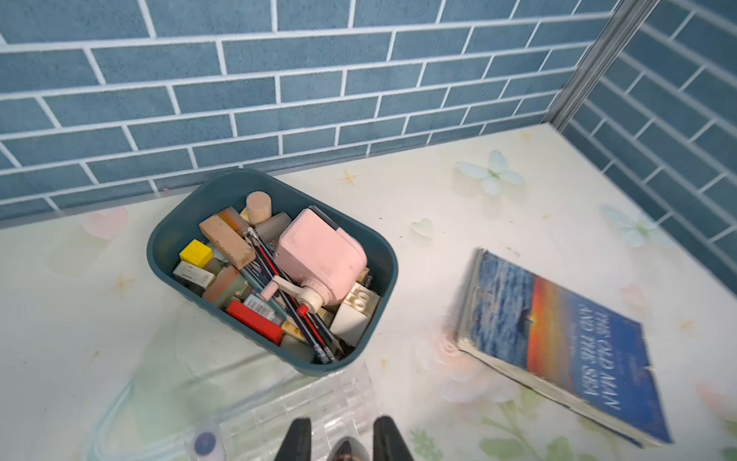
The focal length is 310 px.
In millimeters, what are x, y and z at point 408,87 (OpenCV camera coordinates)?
(57, -204, 497)

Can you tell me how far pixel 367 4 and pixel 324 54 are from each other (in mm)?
70

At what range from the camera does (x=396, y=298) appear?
15.47 inches

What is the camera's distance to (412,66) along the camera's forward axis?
47.1cm

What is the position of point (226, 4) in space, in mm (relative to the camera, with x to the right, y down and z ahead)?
(-143, -210, 310)

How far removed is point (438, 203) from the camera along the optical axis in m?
0.505

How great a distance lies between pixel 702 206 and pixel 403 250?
476mm

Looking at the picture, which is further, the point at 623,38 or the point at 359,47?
the point at 623,38

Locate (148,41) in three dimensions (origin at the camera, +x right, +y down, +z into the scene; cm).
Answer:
(-21.8, -17.4, 29.9)

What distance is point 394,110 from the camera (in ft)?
1.707

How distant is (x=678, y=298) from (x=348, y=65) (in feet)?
1.851

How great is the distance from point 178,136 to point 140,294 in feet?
0.614

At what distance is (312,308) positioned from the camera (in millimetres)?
310

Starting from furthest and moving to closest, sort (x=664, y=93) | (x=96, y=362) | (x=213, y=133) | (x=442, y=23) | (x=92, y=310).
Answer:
(x=664, y=93) > (x=442, y=23) > (x=213, y=133) > (x=92, y=310) > (x=96, y=362)

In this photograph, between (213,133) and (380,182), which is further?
(380,182)

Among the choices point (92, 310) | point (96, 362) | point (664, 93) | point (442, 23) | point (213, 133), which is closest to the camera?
point (96, 362)

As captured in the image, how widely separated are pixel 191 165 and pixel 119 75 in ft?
0.424

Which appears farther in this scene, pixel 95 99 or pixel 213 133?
pixel 213 133

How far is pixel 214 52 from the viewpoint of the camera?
0.337 meters

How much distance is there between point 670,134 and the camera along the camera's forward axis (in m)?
0.548

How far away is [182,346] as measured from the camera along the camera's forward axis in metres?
0.308

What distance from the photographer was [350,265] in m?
0.323

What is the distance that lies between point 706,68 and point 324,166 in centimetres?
56.2
